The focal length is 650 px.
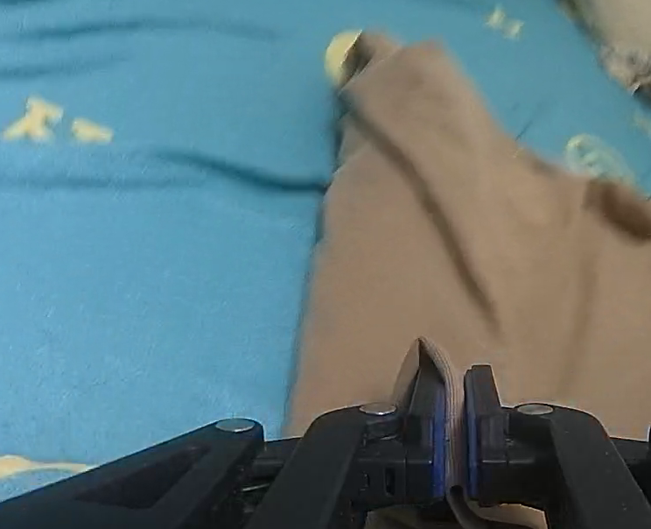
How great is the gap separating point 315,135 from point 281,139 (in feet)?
0.075

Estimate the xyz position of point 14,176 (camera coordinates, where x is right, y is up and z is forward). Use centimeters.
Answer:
(-11.9, 3.0, 22.7)

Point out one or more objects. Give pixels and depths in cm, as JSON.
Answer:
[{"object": "bed", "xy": [57, 226], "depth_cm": 22.3}, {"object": "tan garment", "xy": [493, 260], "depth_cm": 25.5}]

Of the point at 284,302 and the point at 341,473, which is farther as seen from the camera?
the point at 284,302

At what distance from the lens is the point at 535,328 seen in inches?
10.04

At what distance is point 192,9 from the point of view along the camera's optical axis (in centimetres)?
34.7

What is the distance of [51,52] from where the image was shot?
0.905ft

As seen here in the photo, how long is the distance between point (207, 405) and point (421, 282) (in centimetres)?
9.2

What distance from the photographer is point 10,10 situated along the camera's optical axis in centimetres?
28.5

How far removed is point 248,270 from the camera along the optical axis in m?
0.249

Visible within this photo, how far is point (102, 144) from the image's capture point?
0.255 metres

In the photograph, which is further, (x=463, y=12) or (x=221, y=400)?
(x=463, y=12)

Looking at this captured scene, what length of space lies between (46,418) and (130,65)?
179 mm

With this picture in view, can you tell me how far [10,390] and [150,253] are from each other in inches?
2.97

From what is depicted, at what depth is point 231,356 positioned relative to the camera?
222mm

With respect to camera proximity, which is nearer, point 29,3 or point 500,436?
point 500,436

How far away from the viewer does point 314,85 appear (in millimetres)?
353

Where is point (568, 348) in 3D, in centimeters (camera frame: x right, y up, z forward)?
(10.0, -3.6, 25.9)
